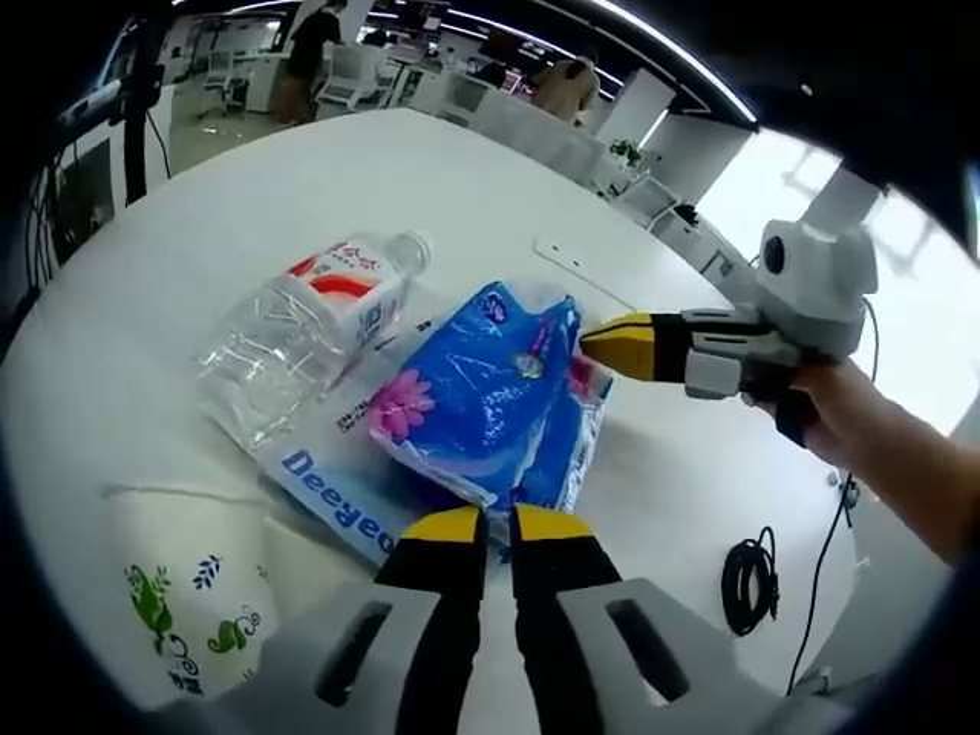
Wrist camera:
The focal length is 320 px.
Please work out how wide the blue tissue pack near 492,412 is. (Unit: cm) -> 11 centimeters
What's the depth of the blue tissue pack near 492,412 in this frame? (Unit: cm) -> 14 centimeters
